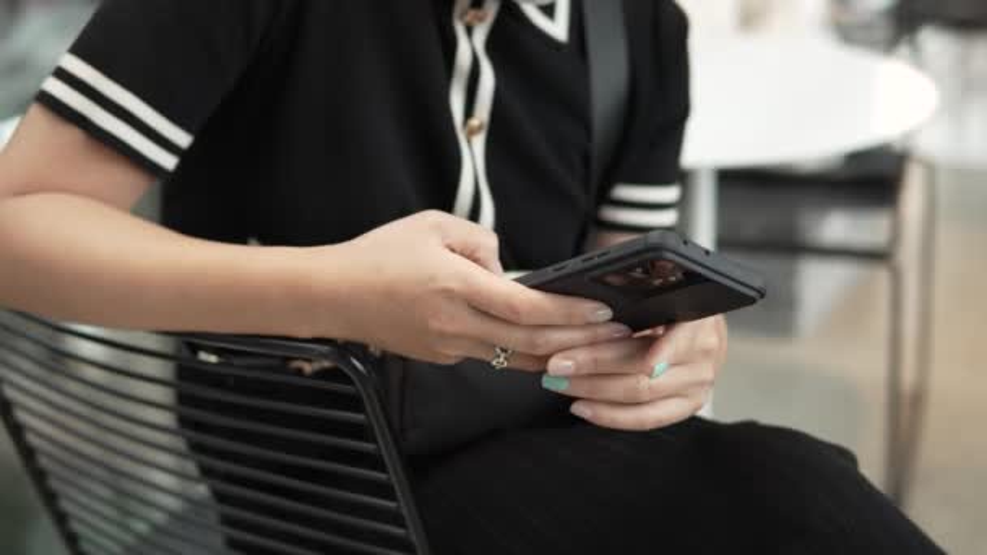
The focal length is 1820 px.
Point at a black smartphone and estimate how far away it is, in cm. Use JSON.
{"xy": [655, 279], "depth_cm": 108.4}
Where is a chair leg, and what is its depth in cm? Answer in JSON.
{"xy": [909, 325], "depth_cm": 275.6}
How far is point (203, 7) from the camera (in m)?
1.15
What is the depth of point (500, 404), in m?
1.24
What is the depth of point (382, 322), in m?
1.11
